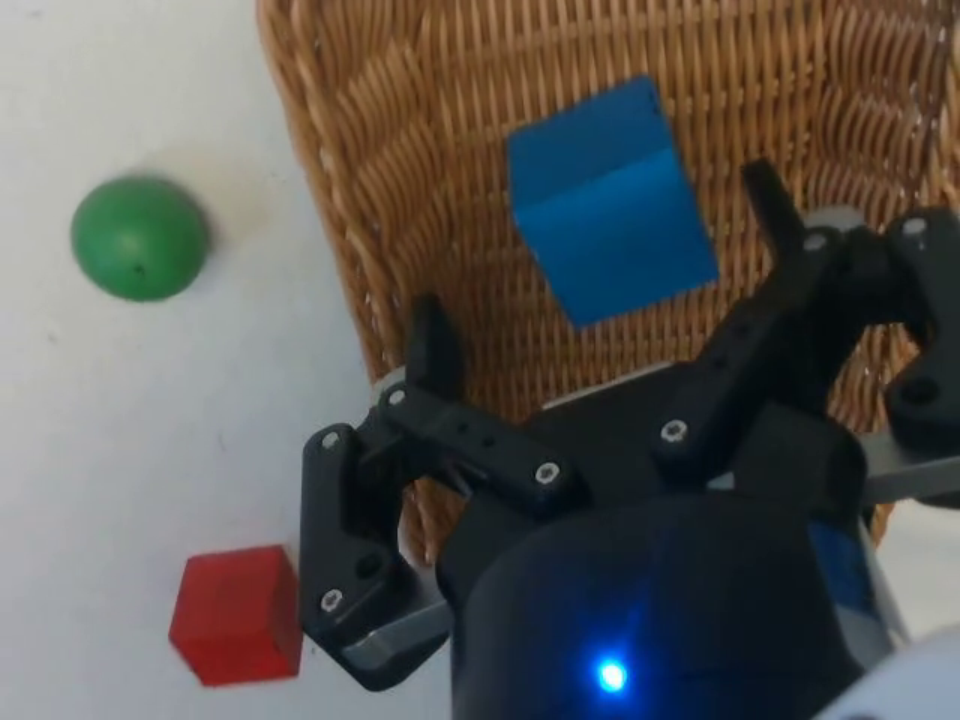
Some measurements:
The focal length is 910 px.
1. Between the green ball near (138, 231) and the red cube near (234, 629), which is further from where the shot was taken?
red cube
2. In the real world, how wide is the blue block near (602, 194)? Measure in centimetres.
4.9
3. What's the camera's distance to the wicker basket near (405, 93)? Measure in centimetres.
28.8
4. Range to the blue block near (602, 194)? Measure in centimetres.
26.2
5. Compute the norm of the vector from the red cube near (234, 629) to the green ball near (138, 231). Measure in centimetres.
21.4
